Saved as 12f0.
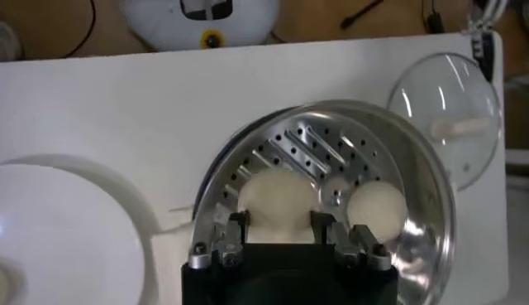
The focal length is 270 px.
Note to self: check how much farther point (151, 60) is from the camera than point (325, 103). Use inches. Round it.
6 inches
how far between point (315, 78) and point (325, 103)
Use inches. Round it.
10 inches
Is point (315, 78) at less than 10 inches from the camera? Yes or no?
no
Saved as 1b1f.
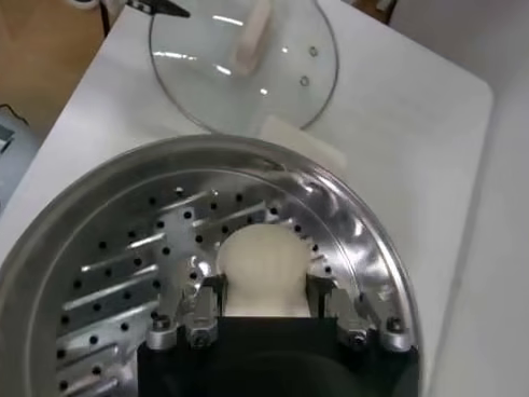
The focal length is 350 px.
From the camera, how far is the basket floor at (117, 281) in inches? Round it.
11 inches
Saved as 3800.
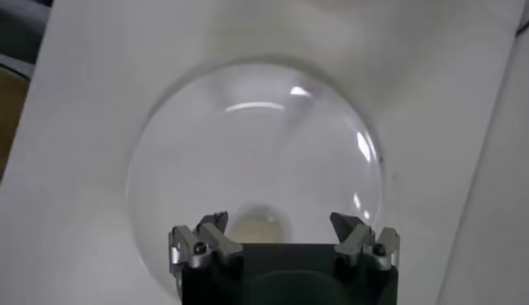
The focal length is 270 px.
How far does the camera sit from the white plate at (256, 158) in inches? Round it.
14 inches
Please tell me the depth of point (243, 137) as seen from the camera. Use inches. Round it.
14 inches
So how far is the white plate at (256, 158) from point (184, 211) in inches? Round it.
4 inches
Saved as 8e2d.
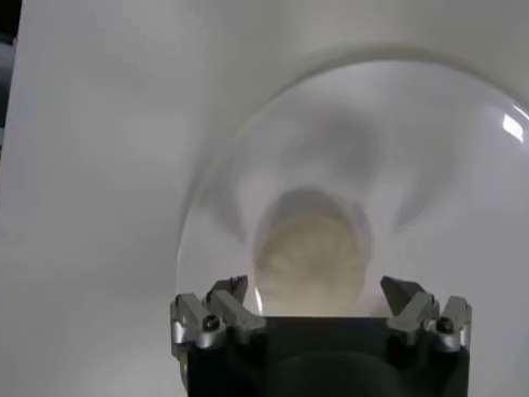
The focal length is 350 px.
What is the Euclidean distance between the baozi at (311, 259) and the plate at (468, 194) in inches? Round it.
5 inches
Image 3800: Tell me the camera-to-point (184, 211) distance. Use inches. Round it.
13 inches
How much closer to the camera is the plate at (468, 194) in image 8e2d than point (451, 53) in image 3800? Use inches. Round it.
5 inches
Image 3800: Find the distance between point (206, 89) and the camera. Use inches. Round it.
13 inches
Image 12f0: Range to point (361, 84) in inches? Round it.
20 inches
